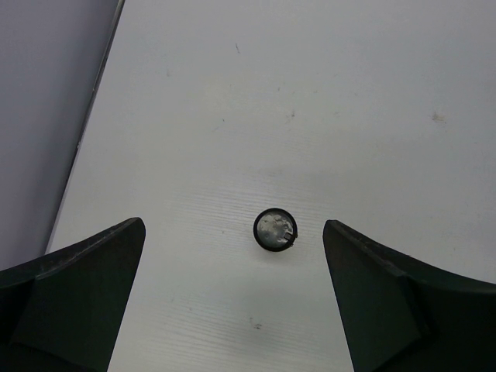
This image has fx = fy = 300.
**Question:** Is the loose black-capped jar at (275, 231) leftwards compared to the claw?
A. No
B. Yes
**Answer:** A. No

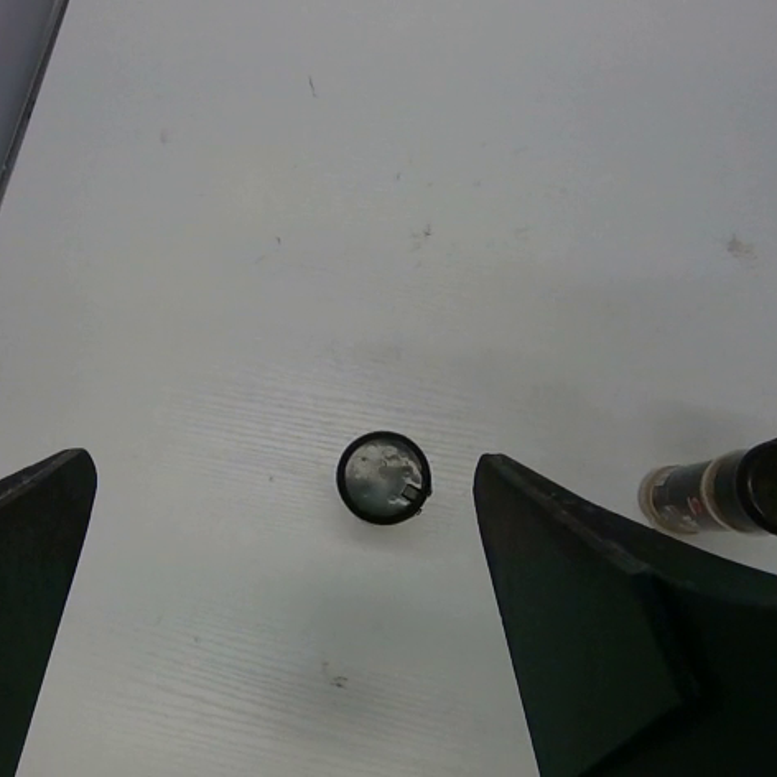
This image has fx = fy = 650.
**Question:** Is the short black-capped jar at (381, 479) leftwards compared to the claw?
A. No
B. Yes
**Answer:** A. No

